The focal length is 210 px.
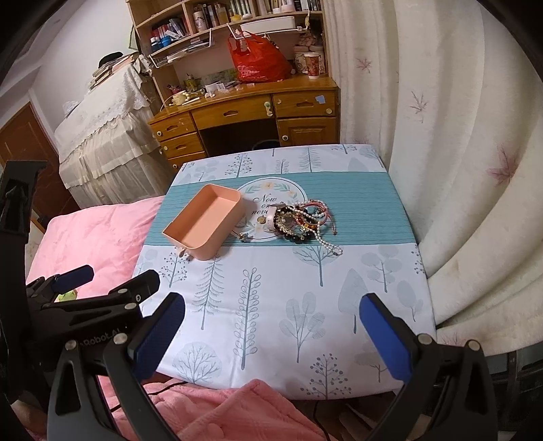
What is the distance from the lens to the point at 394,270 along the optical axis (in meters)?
0.338

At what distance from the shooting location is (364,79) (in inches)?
20.52

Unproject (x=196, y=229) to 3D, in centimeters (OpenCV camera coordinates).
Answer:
(-18.4, -1.0, 47.8)

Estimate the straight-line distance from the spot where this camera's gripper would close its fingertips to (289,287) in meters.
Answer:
0.241

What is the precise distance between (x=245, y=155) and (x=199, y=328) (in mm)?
521

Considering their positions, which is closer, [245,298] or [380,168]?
[245,298]

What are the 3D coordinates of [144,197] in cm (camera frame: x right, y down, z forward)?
(-106.9, -30.5, 148.2)

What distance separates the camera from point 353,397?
0.753 ft

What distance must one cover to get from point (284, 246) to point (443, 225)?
30.9cm

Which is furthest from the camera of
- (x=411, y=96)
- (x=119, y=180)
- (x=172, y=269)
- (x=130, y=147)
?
(x=119, y=180)

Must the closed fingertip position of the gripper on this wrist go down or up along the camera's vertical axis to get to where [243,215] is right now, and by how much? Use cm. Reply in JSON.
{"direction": "up", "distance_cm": 7.9}

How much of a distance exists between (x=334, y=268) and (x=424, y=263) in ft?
0.622

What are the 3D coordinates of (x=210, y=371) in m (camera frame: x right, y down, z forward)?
(-0.105, 0.235, 0.287)

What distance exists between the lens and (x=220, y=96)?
962mm

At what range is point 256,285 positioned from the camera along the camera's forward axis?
37.4 centimetres

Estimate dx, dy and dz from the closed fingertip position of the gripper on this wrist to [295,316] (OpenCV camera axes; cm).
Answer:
(3.7, 10.2, 19.8)

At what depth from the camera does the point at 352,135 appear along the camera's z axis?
73.4cm

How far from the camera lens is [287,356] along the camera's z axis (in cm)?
28.9

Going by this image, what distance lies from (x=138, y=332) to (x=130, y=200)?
74.66 inches

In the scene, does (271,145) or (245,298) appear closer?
(245,298)

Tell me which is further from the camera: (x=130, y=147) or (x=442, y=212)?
(x=130, y=147)

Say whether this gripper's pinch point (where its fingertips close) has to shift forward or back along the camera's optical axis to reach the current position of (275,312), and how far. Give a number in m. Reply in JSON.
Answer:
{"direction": "forward", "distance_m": 0.208}

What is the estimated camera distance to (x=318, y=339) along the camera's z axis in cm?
29.7

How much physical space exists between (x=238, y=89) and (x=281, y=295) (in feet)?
3.853

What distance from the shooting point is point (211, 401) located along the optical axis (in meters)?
0.199

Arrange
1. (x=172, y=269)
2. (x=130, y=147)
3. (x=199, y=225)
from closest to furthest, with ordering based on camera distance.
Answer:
1. (x=172, y=269)
2. (x=199, y=225)
3. (x=130, y=147)

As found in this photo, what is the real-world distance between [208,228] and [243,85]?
1.073 metres
